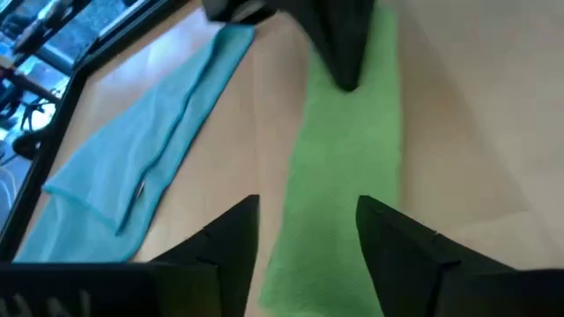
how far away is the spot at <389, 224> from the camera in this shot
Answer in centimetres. About 7.9 centimetres from the camera.
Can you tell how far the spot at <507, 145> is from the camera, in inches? I'd say 5.6 inches.
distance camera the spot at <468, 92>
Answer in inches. Roughly 6.4 inches from the viewpoint.
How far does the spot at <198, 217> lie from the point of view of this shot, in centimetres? It's about 22.8 centimetres away.
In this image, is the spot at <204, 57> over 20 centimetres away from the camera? Yes.
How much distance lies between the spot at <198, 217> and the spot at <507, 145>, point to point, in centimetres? My estimate is 20.7 centimetres.
